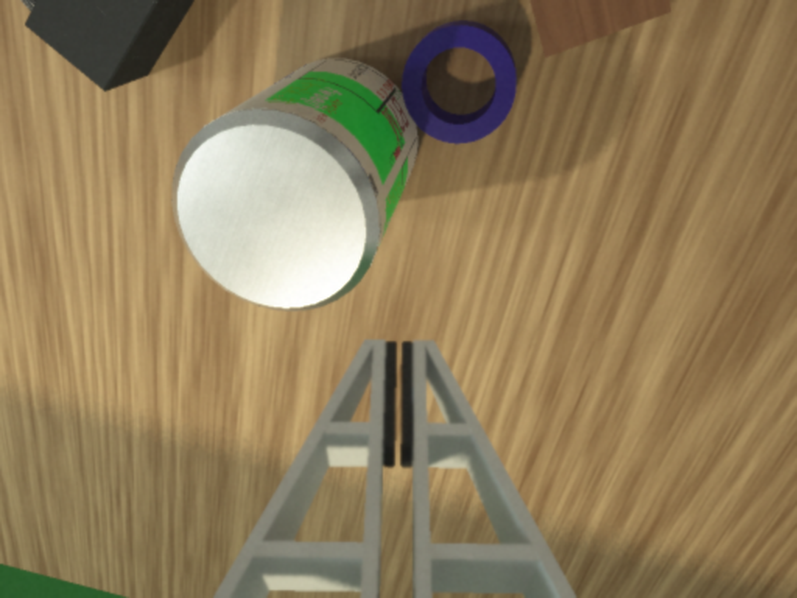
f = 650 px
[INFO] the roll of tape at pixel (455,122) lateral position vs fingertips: Right 2.3 cm
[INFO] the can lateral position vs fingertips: Left 3.4 cm
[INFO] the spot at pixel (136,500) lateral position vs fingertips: Left 19.1 cm
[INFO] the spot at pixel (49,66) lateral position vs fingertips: Left 17.5 cm
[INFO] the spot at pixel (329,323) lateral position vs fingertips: Left 4.1 cm
